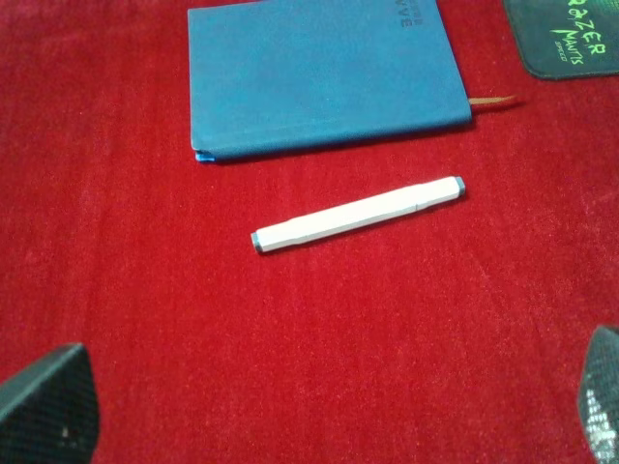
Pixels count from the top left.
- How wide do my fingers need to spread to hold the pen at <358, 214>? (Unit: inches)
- Something like 0.7 inches.
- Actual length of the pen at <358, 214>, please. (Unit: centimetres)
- I make the pen at <358, 214> about 15.2 centimetres.
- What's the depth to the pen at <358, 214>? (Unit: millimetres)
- Approximately 402 millimetres.
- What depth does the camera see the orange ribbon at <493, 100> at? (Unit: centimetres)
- I'd say 44.6 centimetres.
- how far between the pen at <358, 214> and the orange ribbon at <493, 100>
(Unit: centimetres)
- roughly 14.4 centimetres
